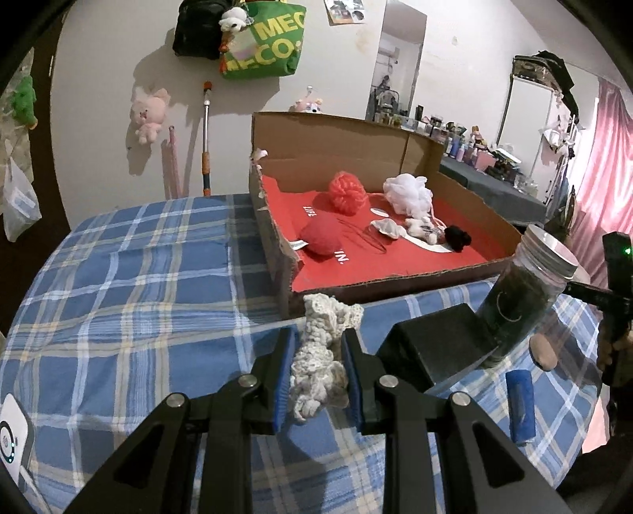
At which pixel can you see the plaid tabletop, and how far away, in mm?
[119,277], 196 mm

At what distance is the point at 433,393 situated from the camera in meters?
0.11

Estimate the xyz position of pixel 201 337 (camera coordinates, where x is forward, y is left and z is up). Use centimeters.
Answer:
(16.6, 8.8, -4.8)

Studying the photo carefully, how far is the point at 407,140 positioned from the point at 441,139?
99.1 cm

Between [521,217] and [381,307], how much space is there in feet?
4.78

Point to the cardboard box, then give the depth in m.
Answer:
(356, 146), 0.373 m

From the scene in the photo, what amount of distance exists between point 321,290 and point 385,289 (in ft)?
0.20

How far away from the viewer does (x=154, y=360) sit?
0.14 meters

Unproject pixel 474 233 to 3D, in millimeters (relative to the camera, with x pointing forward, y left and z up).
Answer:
(353, -273, 71)

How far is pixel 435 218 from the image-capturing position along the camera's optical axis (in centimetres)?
39.1

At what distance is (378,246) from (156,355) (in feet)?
0.87

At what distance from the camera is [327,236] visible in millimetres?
252

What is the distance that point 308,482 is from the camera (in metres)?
0.10

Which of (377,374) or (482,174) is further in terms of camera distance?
(482,174)

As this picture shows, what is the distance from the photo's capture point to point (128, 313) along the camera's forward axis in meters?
0.17

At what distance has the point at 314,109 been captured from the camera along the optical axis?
0.94m

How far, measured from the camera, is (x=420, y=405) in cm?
6.4

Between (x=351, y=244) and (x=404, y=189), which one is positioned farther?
(x=404, y=189)

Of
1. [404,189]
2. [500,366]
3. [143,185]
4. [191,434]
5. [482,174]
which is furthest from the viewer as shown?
[482,174]
